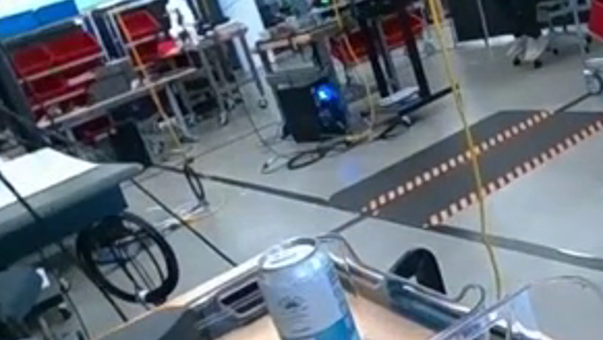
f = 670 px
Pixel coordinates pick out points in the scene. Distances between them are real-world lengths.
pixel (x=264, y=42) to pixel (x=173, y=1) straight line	0.76 meters
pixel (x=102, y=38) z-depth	5.39 meters
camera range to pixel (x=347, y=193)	3.93 meters
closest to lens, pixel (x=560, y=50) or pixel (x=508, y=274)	pixel (x=508, y=274)
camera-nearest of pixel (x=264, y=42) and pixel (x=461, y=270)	pixel (x=461, y=270)
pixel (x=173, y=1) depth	5.43 meters
